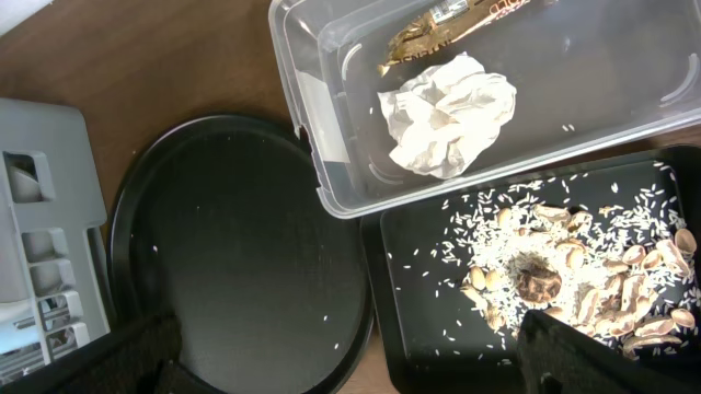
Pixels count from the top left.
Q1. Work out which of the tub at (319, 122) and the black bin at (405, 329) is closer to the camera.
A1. The tub

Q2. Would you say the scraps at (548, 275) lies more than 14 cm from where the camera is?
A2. Yes

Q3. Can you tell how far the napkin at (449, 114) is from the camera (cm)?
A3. 29.7 cm

